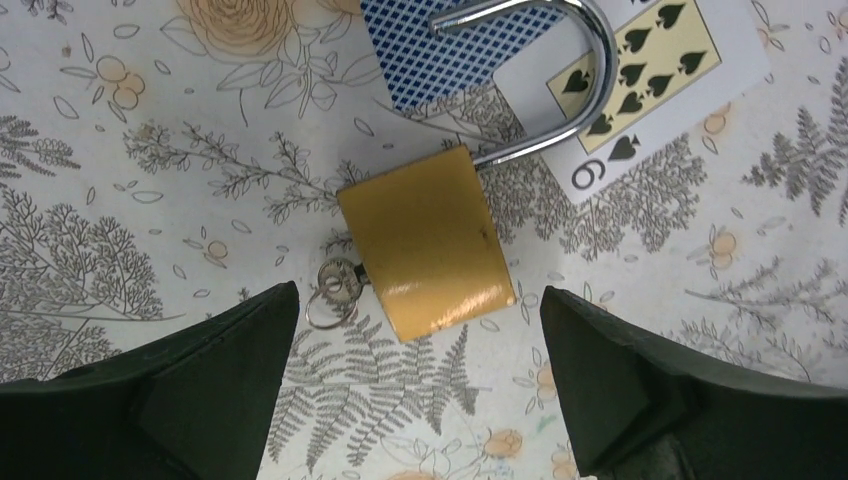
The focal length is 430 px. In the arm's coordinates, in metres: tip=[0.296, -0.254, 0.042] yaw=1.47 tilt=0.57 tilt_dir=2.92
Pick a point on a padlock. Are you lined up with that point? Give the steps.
Padlock: at (416, 214)
Spot straight below the gripper: (417, 283)
Error right in the picture ≈ -0.001 m
Error up in the picture ≈ 0.026 m
Picture right, in the arm's axes = (cos(yaw), sin(yaw)) = (cos(1.47), sin(1.47)) = (0.101, 0.995)
Picture up, in the arm's axes = (-sin(yaw), cos(yaw)) = (-0.995, 0.101)
Move = error right × picture right + error up × picture up = -0.001 × (0.101, 0.995) + 0.026 × (-0.995, 0.101) = (-0.026, 0.002) m
New position = tip + move = (0.296, -0.254) + (-0.026, 0.002) = (0.270, -0.252) m
Distance to move = √((-0.026)² + 0.002²) = 0.026 m
Lined up (within 0.02 m)? 0.026 ≥ 0.02, so no
